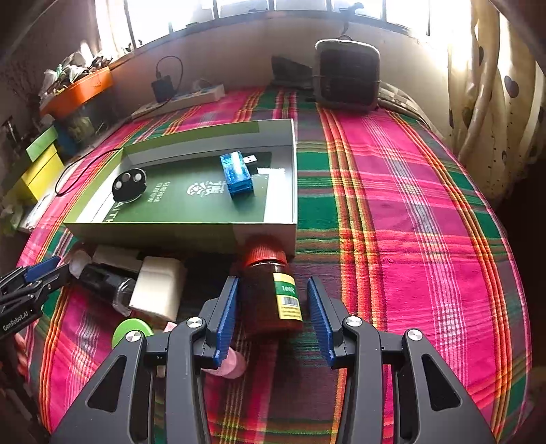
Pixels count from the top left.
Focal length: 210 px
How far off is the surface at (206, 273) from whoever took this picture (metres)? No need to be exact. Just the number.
0.14
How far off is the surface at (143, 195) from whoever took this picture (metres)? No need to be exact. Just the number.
0.20
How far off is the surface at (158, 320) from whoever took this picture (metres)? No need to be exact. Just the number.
0.12
